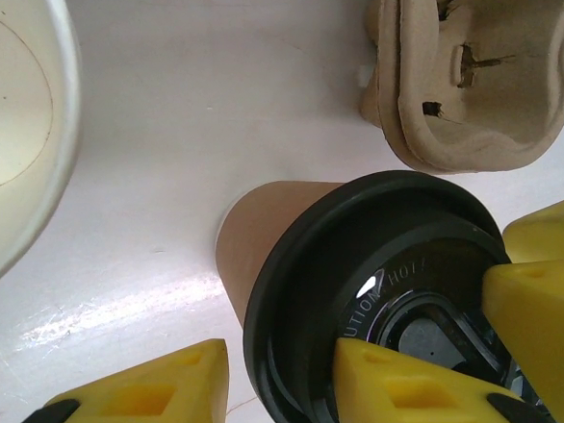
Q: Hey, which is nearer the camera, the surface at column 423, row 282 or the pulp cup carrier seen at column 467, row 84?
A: The surface at column 423, row 282
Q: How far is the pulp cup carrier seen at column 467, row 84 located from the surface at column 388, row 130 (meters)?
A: 0.085 meters
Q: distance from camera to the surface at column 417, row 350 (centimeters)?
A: 9.9 centimeters
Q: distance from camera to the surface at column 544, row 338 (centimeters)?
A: 8.5 centimeters
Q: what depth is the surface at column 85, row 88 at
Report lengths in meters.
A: 0.148 meters
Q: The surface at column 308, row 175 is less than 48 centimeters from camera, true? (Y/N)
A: Y
